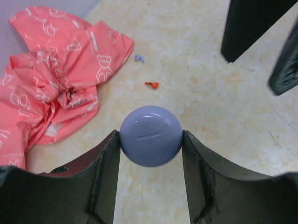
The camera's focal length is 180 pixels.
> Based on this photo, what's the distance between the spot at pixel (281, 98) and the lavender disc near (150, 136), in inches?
12.8 in
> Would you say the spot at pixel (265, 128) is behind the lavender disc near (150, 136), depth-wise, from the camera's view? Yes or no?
yes
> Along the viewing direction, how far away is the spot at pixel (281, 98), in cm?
33.7 cm
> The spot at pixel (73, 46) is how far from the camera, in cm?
39.2 cm
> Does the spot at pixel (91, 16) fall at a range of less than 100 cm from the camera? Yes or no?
yes
